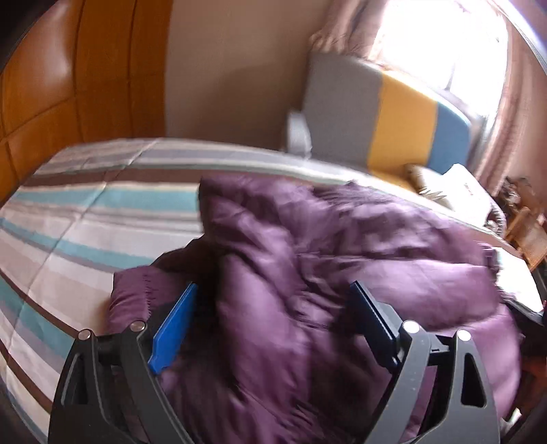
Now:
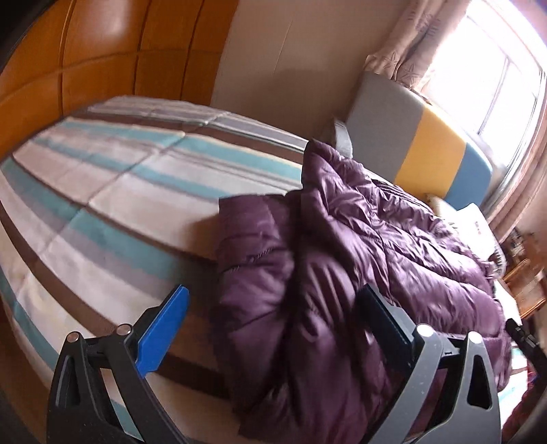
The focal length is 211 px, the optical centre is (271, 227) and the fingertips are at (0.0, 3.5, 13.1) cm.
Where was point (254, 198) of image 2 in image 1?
[135, 273]
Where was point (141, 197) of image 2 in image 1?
[62, 279]
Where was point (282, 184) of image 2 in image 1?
[195, 224]
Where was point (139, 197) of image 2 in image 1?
[61, 279]
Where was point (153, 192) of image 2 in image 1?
[70, 271]
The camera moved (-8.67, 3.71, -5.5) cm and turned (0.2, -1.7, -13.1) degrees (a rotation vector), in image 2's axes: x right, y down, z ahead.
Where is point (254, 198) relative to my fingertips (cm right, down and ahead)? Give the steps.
Match in image 1: (135, 273)
Lens distortion: too large to triangulate
Depth: about 18.5 cm
Right of the camera = (x - centre x) * depth / focal length = (254 - 271) * 18.5 / 211 = -1.5 cm
Down from the camera = (y - centre y) * depth / focal length = (198 - 227) * 18.5 / 211 = -2.5 cm
From the fingertips = (right, down, depth) - fingertips = (-1.5, -2.5, 18.5) - (0.0, 3.5, 13.1) = (-1.5, -6.0, 5.4) cm
If I closed now, would that point be between the fingertips? no
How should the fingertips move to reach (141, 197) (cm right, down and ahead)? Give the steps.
Match in image 1: (62, 279)
Lens distortion: too large to triangulate
Depth: about 19.3 cm
Right of the camera: about -14.0 cm
Down from the camera: about -3.2 cm
From the fingertips = (right, down, depth) - fingertips = (-14.0, -3.2, 19.3) - (0.0, 3.5, 13.1) = (-14.0, -6.7, 6.2) cm
If I closed now, would that point be between the fingertips? no
